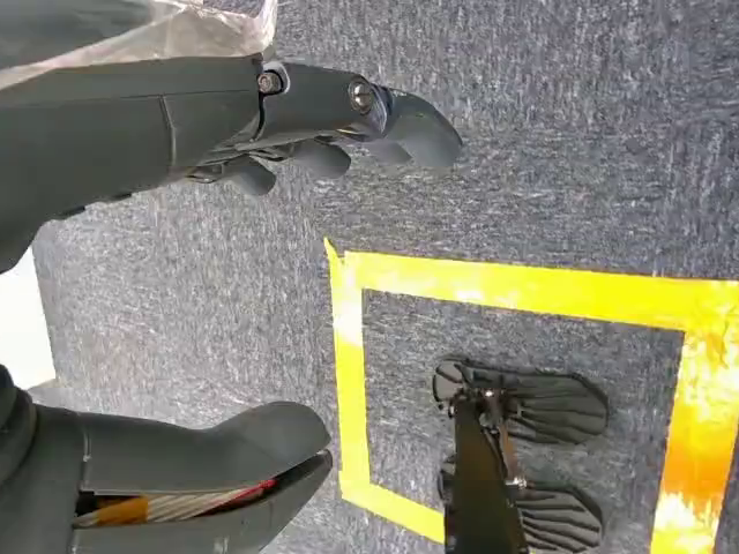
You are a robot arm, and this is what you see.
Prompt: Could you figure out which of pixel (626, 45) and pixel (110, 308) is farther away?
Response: Farther: pixel (110, 308)

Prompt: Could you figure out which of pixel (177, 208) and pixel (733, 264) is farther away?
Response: Farther: pixel (177, 208)

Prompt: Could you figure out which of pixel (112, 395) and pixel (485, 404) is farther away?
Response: Farther: pixel (112, 395)

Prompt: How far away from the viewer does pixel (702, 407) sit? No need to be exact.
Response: Somewhere near 61 cm.

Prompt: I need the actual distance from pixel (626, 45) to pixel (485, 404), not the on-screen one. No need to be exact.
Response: About 47 cm.

